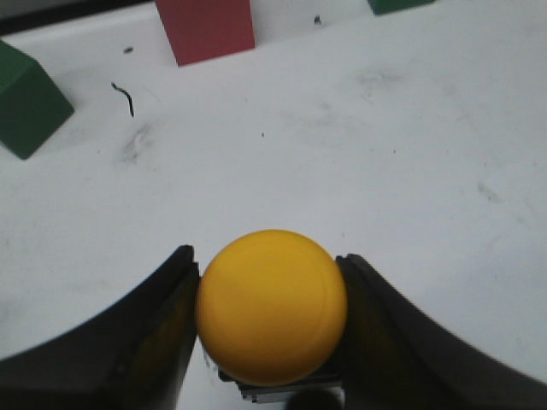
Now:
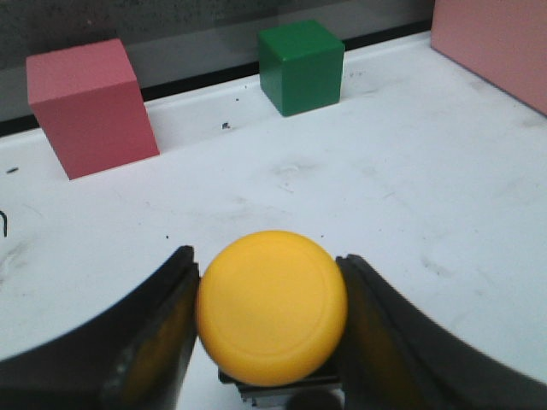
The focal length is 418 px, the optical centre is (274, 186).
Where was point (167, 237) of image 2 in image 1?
[262, 134]
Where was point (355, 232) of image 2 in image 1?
[425, 151]
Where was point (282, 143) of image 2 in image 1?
[370, 48]
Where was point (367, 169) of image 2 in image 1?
[448, 87]
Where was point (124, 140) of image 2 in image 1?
[226, 35]
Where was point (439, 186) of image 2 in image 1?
[514, 114]
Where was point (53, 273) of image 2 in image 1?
[174, 154]
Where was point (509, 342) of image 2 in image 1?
[532, 263]
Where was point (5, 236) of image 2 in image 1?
[132, 115]
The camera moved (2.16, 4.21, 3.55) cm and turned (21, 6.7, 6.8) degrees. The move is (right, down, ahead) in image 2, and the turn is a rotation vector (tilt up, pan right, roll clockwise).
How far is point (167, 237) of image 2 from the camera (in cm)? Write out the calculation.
In image 1: (262, 134)
Lens distortion: small
Without the rotation = (262, 134) rotated by (-21, -6.7, -6.8) degrees = (214, 295)
Shift in y = 295 − 237 = 58 px
Pixels from centre = 295 − 186 = 109 px
Depth = (focal length × move down − pixels from centre × move ahead) / shift = (418 × 4.21 − 109 × 3.55) / 58 = (1759.78 − 386.95) / 58 = 1372.83 / 58 = 23.7 cm
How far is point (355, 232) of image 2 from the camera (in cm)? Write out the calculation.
In image 1: (425, 151)
Lens distortion: small
Without the rotation = (425, 151) rotated by (-21, -6.7, -6.8) degrees = (379, 291)
Shift in y = 291 − 232 = 59 px
Pixels from centre = 291 − 186 = 105 px
Depth = (focal length × move down − pixels from centre × move ahead) / shift = (418 × 4.21 − 105 × 3.55) / 59 = (1759.78 − 372.75) / 59 = 1387.03 / 59 = 23.5 cm
